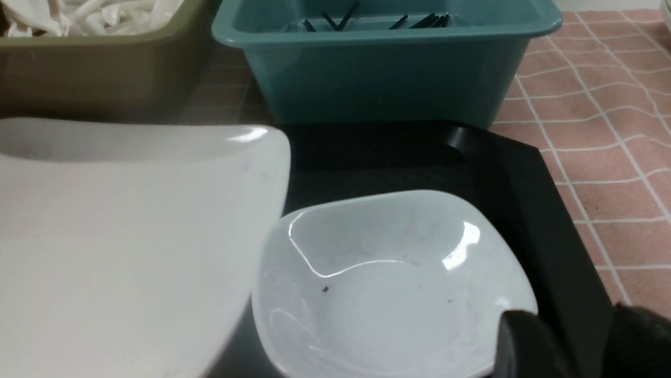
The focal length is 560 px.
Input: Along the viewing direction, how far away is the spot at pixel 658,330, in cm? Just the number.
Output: 9.2
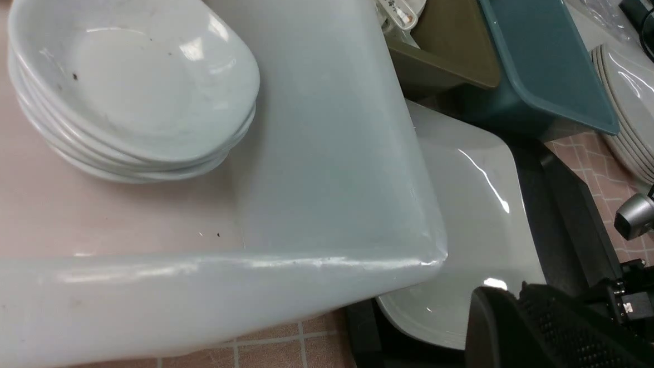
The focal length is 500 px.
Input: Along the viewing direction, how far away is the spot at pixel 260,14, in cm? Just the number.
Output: 35.4
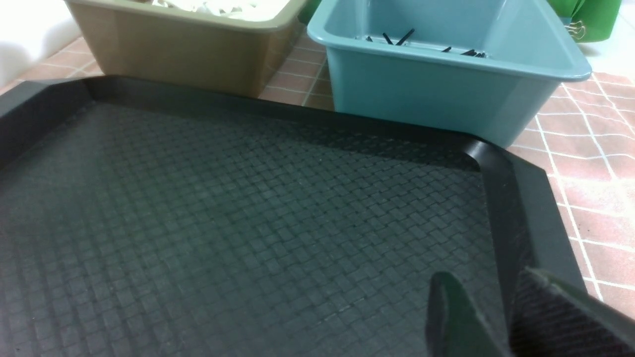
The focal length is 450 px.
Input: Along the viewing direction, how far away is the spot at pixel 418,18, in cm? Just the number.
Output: 59.8
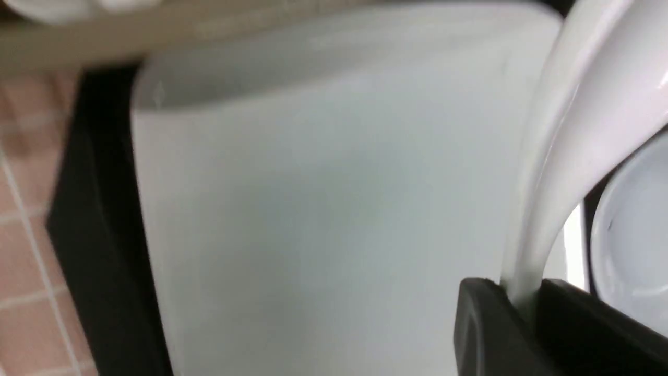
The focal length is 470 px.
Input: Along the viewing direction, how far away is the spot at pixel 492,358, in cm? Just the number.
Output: 9.3
